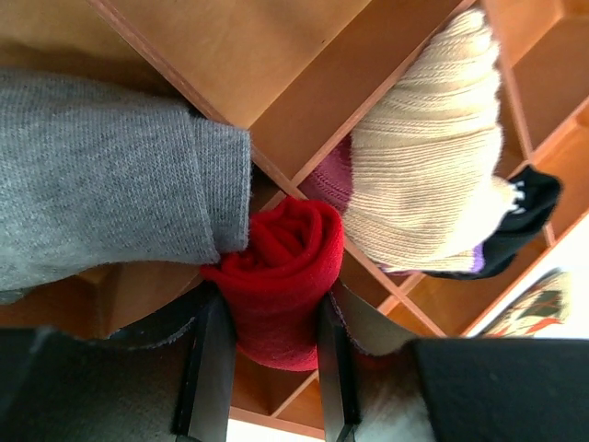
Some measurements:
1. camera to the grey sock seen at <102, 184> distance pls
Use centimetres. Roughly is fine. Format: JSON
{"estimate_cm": 8}
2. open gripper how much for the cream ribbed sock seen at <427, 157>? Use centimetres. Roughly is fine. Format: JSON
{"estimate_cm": 6}
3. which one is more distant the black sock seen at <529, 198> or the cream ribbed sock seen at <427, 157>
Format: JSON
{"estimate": "black sock"}
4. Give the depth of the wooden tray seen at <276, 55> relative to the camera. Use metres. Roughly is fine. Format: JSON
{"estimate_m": 0.14}
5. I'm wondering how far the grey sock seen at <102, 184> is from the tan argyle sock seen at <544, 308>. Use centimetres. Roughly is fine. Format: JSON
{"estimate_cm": 40}
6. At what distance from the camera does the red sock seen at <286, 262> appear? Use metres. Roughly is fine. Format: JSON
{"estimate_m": 0.10}
